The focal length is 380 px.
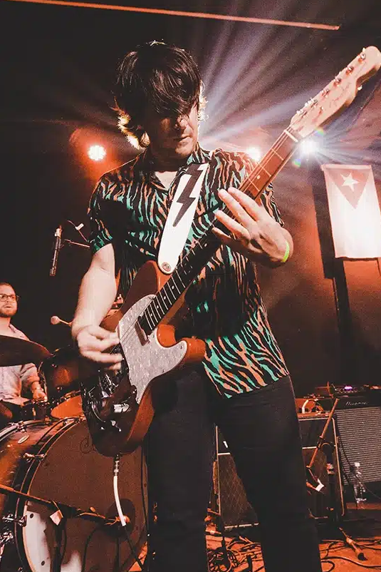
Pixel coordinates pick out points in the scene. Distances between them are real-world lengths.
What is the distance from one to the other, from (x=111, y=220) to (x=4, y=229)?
13.9 feet

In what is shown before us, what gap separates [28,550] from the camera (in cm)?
219

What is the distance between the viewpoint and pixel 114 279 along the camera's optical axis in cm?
169

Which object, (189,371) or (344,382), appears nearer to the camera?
(189,371)

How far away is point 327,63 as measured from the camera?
15.5ft

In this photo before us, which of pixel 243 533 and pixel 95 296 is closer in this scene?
pixel 95 296

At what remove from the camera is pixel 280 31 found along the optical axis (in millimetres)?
4297

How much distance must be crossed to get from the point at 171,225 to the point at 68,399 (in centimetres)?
234

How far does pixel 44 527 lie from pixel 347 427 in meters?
3.06

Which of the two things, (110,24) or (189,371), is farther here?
(110,24)

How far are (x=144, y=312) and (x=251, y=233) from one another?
1.78ft

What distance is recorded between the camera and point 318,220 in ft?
20.1

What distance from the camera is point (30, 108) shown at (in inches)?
208

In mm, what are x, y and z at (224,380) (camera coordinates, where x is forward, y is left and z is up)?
(1185, -108, -296)

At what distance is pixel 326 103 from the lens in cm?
128

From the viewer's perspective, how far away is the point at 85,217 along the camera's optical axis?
5588 mm

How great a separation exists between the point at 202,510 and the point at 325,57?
5.11 m

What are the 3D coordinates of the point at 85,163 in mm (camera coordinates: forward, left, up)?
(5796, 1532, 1775)

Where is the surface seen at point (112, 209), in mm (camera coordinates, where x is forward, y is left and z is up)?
(1623, 318, 313)

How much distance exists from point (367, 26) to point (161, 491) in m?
4.95

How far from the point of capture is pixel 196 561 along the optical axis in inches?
45.5

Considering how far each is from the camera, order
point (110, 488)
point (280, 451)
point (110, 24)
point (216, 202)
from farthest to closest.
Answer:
point (110, 24) → point (110, 488) → point (216, 202) → point (280, 451)

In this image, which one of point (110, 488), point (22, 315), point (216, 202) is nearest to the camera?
point (216, 202)
